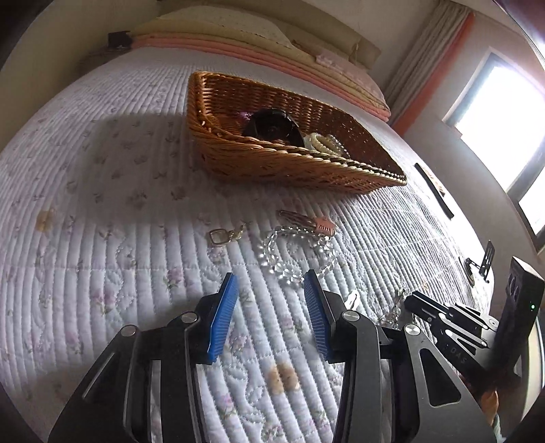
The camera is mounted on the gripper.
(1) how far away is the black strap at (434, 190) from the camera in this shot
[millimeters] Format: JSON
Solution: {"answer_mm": 613}
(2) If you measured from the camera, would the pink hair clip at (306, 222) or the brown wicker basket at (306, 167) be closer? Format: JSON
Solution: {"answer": "brown wicker basket"}
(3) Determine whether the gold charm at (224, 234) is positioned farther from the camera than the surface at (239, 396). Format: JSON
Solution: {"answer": true}
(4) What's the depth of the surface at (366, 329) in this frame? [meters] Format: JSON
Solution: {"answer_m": 0.065}
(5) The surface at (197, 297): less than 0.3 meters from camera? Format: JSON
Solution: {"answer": true}
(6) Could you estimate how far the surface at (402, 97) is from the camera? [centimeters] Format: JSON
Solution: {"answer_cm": 156.5}
